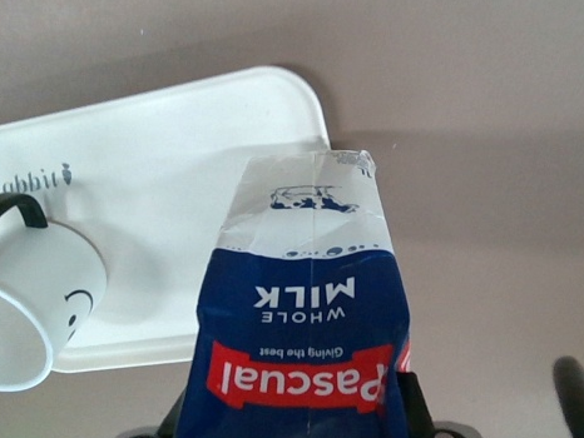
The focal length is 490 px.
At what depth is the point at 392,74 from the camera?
0.965 ft

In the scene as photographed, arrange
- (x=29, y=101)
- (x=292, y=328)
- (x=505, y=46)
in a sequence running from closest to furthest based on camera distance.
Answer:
(x=292, y=328)
(x=505, y=46)
(x=29, y=101)

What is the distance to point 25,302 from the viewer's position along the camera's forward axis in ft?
1.018

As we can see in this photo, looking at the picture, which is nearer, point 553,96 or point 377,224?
point 377,224

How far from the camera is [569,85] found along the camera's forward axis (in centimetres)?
27.9

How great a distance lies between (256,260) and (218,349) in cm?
4.1

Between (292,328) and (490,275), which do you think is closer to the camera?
(292,328)

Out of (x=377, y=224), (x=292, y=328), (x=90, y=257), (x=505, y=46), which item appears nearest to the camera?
(x=292, y=328)

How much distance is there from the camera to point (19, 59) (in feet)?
1.080

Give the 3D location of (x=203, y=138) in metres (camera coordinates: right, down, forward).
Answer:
(-0.058, -0.054, 0.328)

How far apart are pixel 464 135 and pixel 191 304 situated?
0.247m

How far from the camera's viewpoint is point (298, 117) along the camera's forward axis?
0.310m

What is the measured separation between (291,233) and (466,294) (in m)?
0.225

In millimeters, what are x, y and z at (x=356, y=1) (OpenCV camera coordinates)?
(38, -127, 278)

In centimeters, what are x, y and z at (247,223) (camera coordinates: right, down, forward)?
(-1.8, 0.2, 20.0)

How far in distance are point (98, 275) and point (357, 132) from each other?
0.734 feet

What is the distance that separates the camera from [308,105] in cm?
30.6

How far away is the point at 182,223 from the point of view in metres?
0.363

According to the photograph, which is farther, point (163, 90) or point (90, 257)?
point (90, 257)

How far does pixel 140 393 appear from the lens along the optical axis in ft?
1.530

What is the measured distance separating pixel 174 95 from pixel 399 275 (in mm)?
215

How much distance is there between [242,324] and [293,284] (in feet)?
0.074

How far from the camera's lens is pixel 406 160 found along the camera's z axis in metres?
0.319
